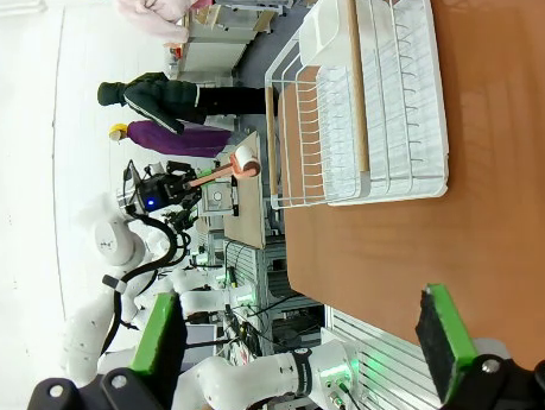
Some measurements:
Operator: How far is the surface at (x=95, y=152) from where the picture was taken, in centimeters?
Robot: ~343.5 cm
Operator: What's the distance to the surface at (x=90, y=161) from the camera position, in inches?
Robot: ~134.6 in
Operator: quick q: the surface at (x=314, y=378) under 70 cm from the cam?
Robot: nope
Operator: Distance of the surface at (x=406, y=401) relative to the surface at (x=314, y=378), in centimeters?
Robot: ~26.2 cm
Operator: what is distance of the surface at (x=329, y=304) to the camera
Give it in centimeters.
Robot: ~103.4 cm
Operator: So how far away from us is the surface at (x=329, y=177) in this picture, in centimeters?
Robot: ~97.3 cm
